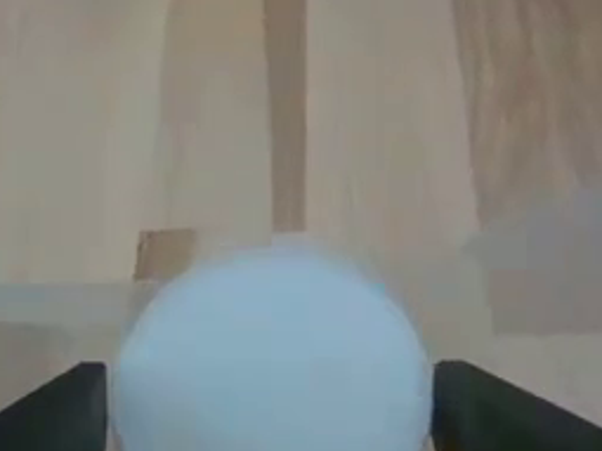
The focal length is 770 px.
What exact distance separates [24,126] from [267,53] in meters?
0.08

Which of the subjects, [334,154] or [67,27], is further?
[67,27]

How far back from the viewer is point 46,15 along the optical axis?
24.4cm

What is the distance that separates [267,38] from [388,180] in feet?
0.20

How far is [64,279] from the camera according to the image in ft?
0.64

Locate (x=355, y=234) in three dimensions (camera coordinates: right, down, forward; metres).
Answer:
(0.013, 0.003, 0.201)

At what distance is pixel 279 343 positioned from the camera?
109 mm

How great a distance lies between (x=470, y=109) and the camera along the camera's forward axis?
0.22m

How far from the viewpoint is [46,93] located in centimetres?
22.7

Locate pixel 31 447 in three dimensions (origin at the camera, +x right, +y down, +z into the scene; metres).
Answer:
(-0.027, 0.022, 0.073)

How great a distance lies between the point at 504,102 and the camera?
22.4 centimetres

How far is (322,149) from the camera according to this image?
0.706 feet

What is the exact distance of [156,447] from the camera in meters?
0.10

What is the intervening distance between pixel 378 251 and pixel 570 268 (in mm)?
46

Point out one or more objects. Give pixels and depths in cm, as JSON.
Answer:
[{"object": "pill bottle", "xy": [267, 423], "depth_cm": 10.3}]

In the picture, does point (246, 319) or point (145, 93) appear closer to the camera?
point (246, 319)

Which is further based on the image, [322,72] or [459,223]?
[322,72]
